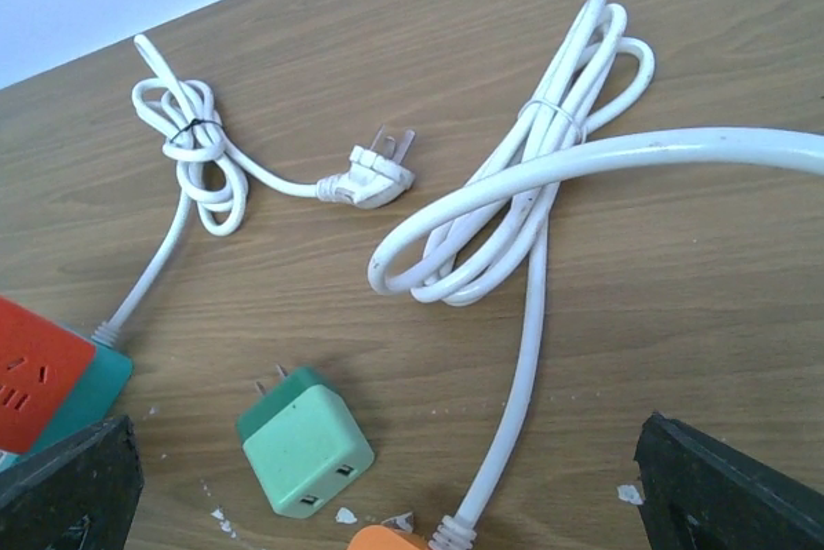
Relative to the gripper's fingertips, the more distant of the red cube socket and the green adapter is the red cube socket.
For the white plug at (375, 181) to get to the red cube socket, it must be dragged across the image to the left.
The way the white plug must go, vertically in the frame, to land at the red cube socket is down.
